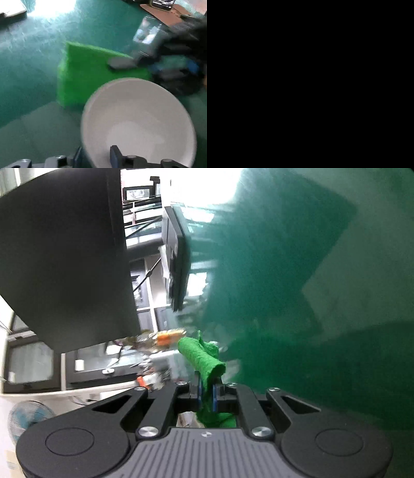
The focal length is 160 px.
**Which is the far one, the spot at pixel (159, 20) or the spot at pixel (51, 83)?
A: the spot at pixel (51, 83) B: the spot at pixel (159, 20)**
B

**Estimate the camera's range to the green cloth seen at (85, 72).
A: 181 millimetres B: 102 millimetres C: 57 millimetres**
A

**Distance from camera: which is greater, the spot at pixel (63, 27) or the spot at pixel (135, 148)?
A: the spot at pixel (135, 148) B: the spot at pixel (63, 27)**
B

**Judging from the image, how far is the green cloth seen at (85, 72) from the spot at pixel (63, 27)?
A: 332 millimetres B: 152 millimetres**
B

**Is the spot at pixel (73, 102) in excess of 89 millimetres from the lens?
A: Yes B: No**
A

